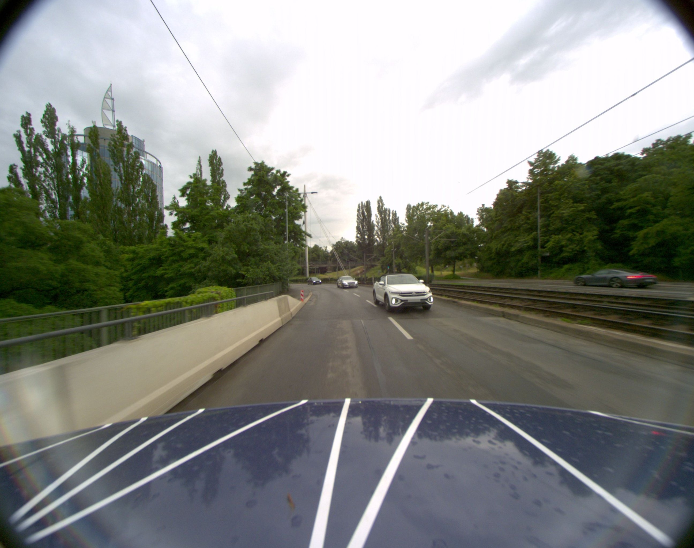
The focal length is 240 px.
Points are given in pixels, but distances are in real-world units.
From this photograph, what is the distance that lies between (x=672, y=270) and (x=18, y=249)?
42.9 meters

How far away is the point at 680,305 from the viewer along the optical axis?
28.9 ft

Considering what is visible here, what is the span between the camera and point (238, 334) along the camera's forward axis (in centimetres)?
502

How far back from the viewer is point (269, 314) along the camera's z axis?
7044 mm

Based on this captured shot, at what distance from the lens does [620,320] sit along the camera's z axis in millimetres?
7172

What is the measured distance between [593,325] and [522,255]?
2823cm

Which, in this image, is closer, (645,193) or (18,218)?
(18,218)

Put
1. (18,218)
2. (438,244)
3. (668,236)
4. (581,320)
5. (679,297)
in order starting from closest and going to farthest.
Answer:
(581,320) → (18,218) → (679,297) → (668,236) → (438,244)

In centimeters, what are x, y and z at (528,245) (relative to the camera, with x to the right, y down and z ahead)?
(2116, -365, 2857)

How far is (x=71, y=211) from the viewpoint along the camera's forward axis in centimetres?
3853

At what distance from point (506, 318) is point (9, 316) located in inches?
712

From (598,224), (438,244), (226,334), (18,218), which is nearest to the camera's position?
(226,334)

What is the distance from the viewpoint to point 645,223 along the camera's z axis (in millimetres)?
21547

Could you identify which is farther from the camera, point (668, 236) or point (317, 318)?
point (668, 236)

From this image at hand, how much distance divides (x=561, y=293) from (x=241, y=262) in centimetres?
2412

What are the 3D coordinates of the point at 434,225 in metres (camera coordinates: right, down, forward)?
(16.08, -9.51, 45.53)

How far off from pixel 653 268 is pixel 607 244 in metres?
8.50

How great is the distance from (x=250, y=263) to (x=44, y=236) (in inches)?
487

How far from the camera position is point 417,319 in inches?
339

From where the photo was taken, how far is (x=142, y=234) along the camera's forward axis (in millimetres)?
41191

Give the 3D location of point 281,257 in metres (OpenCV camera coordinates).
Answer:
(-6.28, -1.86, 22.82)

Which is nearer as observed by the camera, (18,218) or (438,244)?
(18,218)

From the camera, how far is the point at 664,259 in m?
20.0
